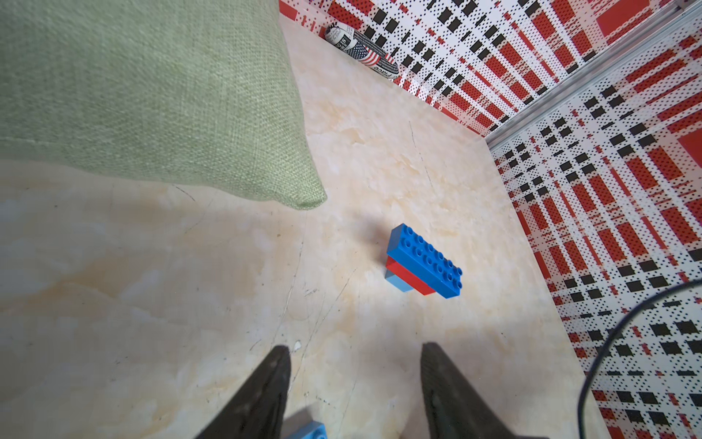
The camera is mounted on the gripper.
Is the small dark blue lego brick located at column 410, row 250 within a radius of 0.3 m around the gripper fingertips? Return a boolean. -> true
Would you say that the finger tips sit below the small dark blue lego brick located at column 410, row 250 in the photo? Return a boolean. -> true
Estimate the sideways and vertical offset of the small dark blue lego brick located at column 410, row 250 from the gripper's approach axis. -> right: 0.059 m, down: 0.058 m
